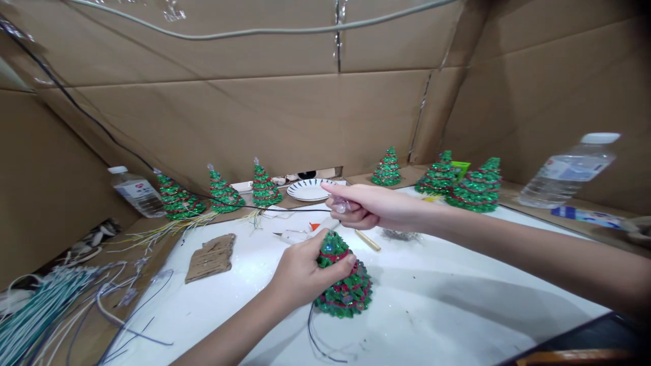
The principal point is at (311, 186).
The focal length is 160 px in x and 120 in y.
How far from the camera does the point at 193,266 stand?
0.322 metres

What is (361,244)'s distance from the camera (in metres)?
0.332

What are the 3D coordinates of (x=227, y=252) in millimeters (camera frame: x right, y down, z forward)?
(-181, 189, 347)

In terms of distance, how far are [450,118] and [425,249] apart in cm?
66.2

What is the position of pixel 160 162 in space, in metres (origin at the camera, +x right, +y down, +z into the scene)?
(-0.468, -0.099, 0.497)

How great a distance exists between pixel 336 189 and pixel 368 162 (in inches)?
21.30

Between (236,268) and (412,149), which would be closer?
(236,268)

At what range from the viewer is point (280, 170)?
607 mm

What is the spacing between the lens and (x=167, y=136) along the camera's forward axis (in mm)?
458

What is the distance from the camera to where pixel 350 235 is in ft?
1.188

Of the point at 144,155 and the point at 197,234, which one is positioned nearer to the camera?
the point at 197,234

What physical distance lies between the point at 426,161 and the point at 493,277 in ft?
2.111

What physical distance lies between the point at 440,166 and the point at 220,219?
2.166 ft

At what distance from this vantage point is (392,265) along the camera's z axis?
0.285 m

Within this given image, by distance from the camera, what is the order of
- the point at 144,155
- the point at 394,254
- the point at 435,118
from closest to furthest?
the point at 394,254 < the point at 144,155 < the point at 435,118

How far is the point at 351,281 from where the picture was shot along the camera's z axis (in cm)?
19.6

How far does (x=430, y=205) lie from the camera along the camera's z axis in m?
0.152

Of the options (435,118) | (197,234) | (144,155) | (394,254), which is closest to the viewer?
(394,254)

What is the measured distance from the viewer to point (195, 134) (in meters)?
0.472

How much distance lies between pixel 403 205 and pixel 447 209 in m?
0.042

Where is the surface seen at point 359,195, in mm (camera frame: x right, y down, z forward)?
(49, 13, 161)

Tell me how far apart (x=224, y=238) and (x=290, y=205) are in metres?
0.210

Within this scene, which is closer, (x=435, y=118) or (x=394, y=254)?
(x=394, y=254)
